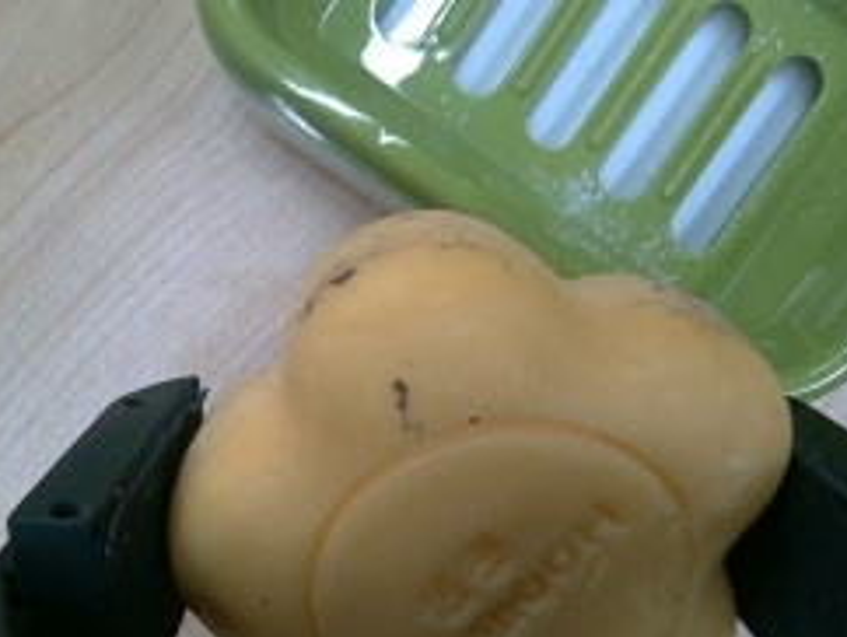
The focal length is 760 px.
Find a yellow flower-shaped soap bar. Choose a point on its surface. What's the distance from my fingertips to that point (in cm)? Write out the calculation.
Where the fingertips would meet: at (440, 463), depth ≈ 11.2 cm
Yellow flower-shaped soap bar: at (470, 495), depth ≈ 6.5 cm
Forward = object depth − fingertip depth = 6.5 − 11.2 = -4.7 cm
Right of the fingertips ≈ -0.2 cm
Down from the fingertips ≈ 0.0 cm
Total distance = √(forward² + right² + down²) = √((-4.7)² + (-0.2)² + 0.0²) = 4.7 cm
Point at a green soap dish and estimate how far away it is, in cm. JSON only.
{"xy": [754, 148], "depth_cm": 14.3}
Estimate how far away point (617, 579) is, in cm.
6.9
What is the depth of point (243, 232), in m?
0.155
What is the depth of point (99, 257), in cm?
15.6
